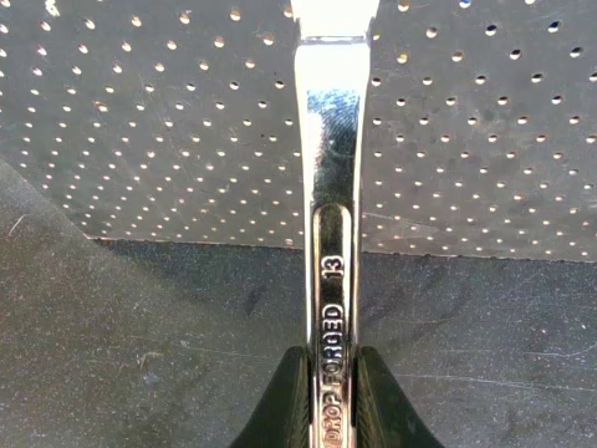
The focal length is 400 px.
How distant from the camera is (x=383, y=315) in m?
0.314

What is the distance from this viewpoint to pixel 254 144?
0.262m

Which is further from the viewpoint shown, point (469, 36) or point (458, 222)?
point (458, 222)

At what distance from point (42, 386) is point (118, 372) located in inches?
2.56

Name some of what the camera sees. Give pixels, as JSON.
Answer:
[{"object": "wrench", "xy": [333, 187]}]

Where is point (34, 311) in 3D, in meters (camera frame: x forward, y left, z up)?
(0.380, 0.240, -0.080)

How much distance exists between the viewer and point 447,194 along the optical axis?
26.8 centimetres

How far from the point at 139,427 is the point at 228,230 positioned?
16.4cm

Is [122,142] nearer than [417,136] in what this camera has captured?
No

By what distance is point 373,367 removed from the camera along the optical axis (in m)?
0.080

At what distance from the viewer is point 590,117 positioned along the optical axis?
199 mm

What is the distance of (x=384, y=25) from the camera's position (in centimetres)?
18.1

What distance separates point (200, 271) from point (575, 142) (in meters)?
0.299

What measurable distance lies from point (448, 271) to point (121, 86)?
0.268 metres

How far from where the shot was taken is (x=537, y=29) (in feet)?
0.555

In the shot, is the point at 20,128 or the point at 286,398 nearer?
the point at 286,398

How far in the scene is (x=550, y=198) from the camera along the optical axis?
0.829ft

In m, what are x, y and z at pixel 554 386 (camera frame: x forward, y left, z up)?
(0.265, -0.176, -0.112)
